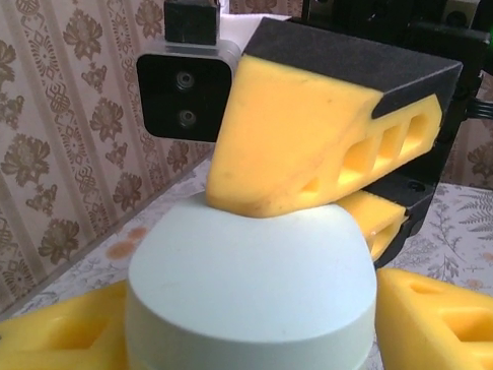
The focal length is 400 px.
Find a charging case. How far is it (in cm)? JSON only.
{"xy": [240, 300], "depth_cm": 5.0}
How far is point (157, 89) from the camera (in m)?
0.17
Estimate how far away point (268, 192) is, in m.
0.07
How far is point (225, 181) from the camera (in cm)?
7.7
